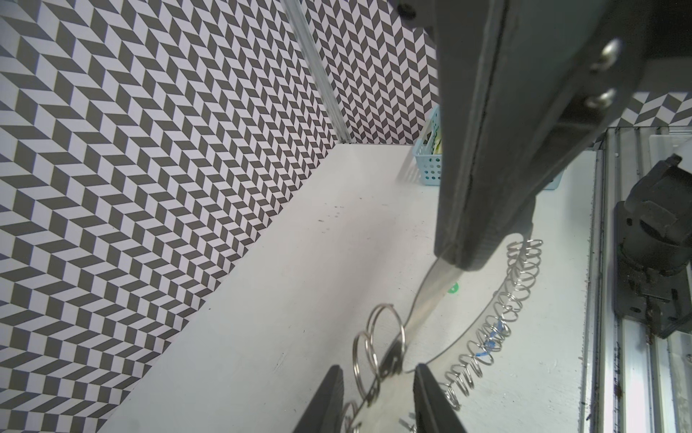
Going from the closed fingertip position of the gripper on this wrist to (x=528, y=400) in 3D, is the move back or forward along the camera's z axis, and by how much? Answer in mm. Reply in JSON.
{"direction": "forward", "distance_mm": 199}

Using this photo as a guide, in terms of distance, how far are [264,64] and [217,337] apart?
1.868 ft

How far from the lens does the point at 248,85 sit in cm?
54.0

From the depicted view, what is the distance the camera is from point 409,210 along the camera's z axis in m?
0.537

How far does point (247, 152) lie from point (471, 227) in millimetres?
603

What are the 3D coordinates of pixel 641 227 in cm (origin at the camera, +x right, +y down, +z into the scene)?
(33.6, -0.8, 29.7)

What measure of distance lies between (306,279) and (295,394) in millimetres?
192

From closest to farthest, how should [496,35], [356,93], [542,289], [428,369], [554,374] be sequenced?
[496,35] → [428,369] → [554,374] → [542,289] → [356,93]

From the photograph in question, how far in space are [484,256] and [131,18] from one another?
59.4cm

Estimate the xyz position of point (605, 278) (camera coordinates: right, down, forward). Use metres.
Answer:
(0.333, 0.058, 0.339)

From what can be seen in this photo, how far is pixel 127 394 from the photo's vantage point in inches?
18.43

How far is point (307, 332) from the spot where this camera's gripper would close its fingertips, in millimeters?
372

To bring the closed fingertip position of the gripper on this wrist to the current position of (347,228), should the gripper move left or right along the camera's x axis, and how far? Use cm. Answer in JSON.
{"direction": "left", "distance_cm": 4.4}

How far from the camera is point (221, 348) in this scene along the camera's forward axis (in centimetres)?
46.7

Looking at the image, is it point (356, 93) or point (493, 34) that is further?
point (356, 93)

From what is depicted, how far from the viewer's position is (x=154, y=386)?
0.463 meters

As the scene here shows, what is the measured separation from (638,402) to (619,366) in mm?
36

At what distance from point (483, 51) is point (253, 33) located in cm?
65.0

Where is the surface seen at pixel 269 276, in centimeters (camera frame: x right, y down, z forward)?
(-22.0, 9.3, 54.1)

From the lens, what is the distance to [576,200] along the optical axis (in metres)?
0.432

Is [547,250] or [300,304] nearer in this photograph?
[547,250]

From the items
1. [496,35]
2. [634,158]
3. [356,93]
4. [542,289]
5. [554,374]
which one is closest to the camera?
[496,35]

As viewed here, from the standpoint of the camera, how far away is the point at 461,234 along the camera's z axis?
0.088 meters

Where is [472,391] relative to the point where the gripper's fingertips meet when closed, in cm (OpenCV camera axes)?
(13.5, 14.2, 22.0)

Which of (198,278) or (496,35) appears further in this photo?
(198,278)

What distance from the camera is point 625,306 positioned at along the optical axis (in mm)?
310

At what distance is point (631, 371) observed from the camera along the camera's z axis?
11.00 inches
